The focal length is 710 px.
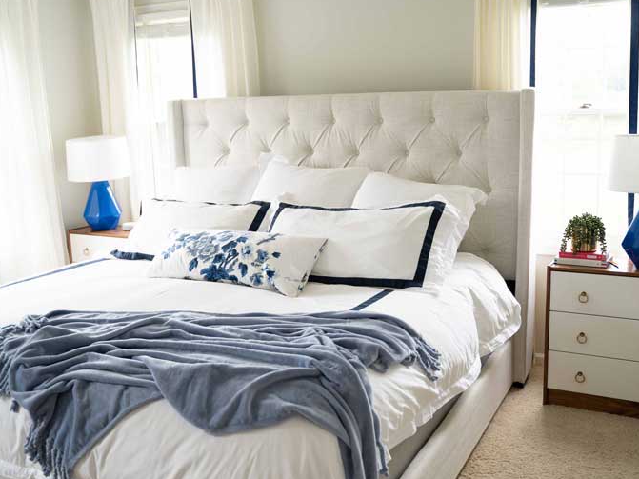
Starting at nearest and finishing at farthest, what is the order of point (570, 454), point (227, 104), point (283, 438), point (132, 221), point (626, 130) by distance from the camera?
point (283, 438) → point (570, 454) → point (626, 130) → point (227, 104) → point (132, 221)

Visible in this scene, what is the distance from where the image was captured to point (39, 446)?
6.08ft

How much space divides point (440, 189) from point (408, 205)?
251 mm

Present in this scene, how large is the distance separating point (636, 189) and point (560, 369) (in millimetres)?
824

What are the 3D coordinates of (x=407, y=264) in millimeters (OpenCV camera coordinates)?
(344, 97, 2769)

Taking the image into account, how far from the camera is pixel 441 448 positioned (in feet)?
7.24

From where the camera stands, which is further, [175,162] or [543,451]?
[175,162]

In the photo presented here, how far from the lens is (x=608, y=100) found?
3.23m

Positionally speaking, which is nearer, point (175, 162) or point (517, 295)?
point (517, 295)

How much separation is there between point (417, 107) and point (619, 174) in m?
0.99

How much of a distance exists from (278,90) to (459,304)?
1872mm

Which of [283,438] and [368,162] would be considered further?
[368,162]

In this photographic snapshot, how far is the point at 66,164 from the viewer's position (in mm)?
4424

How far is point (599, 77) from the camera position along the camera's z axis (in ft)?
10.6

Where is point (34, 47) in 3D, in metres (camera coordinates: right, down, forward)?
(-1.64, -1.11, 4.09)

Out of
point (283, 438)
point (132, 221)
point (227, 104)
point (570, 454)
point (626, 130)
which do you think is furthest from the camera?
point (132, 221)

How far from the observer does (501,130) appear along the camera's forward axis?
3184mm

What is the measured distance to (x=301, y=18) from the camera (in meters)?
3.83

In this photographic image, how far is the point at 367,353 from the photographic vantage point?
1.94 metres

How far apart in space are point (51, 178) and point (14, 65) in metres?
0.66

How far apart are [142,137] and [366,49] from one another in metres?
1.56

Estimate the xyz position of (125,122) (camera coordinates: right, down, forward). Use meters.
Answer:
(-1.20, -0.73, 4.40)

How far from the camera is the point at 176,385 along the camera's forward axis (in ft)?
5.79
